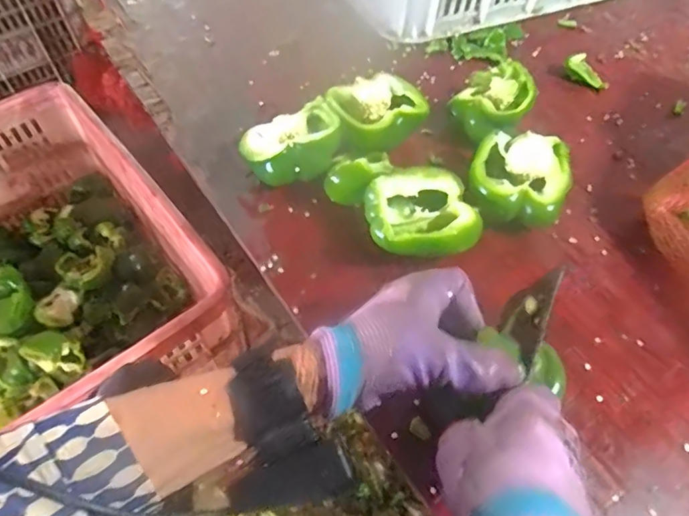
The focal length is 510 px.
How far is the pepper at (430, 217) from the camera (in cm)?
43.4
